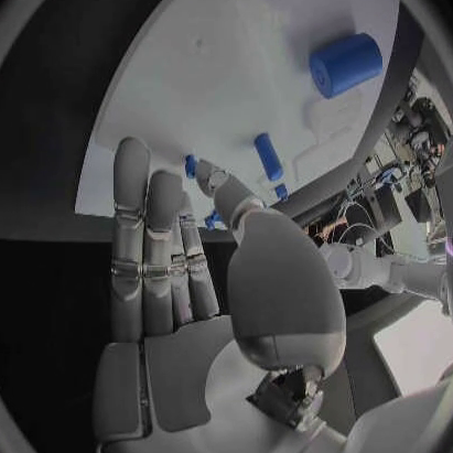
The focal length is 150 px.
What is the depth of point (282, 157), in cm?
19.9
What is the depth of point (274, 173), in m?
0.13
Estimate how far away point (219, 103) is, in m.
0.10
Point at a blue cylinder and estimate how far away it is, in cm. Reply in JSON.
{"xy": [267, 152], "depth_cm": 13.0}
